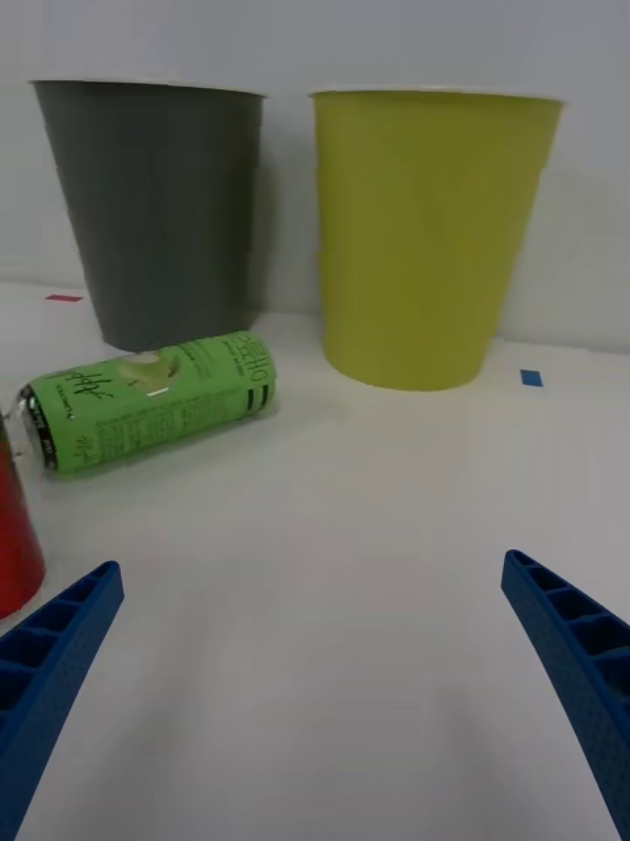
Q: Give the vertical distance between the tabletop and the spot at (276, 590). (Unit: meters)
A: 0.000 metres
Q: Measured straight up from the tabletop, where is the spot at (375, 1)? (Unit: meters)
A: 0.307 metres
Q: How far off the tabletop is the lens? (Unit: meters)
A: 0.203 metres
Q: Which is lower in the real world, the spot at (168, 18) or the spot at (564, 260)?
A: the spot at (564, 260)
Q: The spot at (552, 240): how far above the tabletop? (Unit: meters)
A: 0.113 metres
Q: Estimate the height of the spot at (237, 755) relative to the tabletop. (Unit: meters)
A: 0.000 metres
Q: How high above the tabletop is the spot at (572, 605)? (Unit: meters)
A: 0.103 metres
